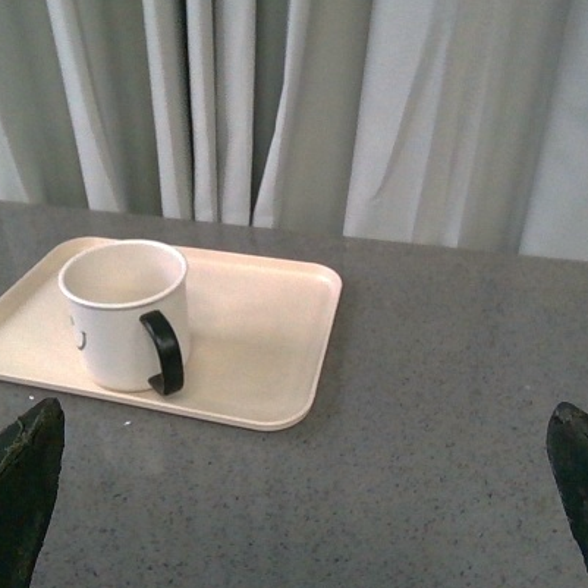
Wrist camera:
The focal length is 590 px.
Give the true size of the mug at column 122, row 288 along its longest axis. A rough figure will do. 12 centimeters.
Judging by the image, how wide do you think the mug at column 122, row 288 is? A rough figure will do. 8 centimeters.
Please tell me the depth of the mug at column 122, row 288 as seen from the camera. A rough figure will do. 47 centimeters.
